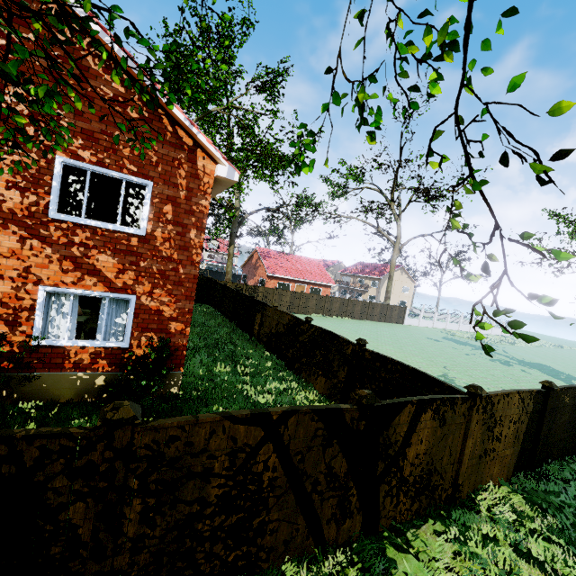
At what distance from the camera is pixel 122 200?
7293 millimetres

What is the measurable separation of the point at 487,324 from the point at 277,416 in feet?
8.60

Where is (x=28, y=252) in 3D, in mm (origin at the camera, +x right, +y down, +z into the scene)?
(-5895, -807, 6539)

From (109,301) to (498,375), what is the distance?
22.0 m

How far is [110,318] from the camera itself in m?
7.57

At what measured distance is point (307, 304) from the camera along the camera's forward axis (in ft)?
104

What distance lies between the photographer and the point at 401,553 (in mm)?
4691

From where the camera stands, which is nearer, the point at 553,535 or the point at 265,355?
the point at 553,535

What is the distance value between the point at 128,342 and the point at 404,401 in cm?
686

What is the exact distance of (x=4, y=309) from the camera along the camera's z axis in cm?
647

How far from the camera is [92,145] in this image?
682 cm

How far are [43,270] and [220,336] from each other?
29.5 ft

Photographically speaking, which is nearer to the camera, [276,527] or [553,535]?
[276,527]

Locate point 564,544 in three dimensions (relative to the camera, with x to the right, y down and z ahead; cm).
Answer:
(513, 475, 534)

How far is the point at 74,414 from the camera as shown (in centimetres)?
650

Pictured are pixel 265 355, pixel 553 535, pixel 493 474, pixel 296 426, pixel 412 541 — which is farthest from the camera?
pixel 265 355

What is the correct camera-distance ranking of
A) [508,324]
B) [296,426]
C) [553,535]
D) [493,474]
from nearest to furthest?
[508,324], [296,426], [553,535], [493,474]

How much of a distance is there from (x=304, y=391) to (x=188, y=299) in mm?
5051

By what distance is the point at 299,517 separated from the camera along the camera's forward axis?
4.14 metres

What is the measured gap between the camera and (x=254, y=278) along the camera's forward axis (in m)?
40.2

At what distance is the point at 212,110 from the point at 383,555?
84.8 ft

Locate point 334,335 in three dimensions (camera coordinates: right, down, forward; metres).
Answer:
(1.62, 1.65, 10.04)

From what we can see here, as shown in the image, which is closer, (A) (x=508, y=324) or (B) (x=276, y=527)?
(A) (x=508, y=324)
